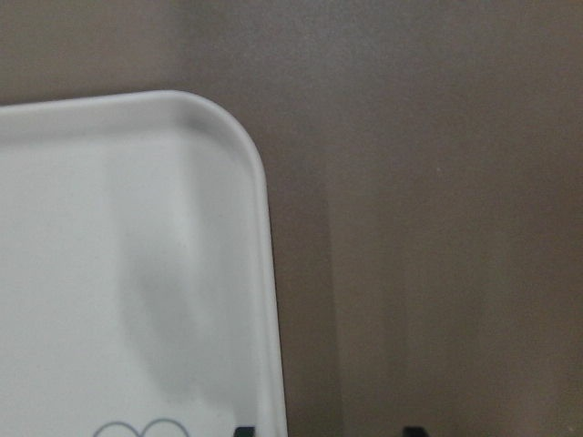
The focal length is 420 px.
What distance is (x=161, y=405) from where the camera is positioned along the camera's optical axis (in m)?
0.163

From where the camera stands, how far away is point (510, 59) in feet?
0.485

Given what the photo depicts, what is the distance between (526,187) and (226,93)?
114mm

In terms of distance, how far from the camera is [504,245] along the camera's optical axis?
15.2 cm

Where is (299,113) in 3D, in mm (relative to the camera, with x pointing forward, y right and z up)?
(154, 3, 38)

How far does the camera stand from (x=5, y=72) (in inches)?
6.35

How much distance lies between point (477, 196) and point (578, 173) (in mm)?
36

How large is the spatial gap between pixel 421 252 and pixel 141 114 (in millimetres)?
115

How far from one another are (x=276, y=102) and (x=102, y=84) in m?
0.067

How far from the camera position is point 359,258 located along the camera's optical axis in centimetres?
15.6

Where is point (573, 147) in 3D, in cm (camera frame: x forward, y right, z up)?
(14.8, 10.0, 2.5)

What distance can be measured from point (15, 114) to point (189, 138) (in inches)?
2.53

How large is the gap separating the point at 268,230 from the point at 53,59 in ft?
0.345

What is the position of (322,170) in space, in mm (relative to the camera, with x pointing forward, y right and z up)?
(155, 11, 17)

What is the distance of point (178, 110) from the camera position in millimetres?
156

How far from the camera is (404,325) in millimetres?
157

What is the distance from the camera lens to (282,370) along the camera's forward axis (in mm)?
161

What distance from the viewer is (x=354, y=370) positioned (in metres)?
0.159
